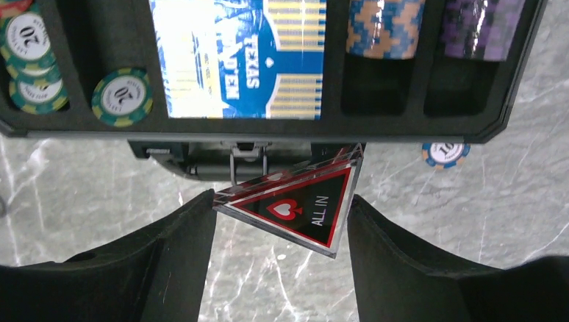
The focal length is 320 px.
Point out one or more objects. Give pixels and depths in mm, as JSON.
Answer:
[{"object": "red triangular token", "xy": [299, 205], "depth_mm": 144}, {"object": "blue-yellow card box", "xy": [237, 56], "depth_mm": 173}]

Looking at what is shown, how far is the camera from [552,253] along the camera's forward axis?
0.315 metres

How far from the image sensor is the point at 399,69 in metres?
0.195

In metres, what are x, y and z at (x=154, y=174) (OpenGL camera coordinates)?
(-0.113, -0.012, -0.281)

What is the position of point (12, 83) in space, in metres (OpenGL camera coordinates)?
(-0.170, 0.048, -0.201)

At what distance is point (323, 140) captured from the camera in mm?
205

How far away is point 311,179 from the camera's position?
0.136 m

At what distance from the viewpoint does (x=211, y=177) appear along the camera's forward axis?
0.255 meters

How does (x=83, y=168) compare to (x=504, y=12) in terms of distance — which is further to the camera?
(x=83, y=168)

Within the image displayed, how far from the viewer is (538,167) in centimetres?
27.1

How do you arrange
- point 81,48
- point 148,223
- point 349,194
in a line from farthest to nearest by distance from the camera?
1. point 148,223
2. point 81,48
3. point 349,194

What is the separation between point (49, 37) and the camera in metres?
0.180

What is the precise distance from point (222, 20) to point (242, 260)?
9.33 inches

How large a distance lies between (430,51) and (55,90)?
22.8cm

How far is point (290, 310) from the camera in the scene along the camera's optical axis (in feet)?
1.179

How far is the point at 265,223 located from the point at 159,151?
0.355 feet

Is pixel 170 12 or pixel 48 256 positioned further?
pixel 48 256

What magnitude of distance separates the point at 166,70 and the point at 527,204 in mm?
325
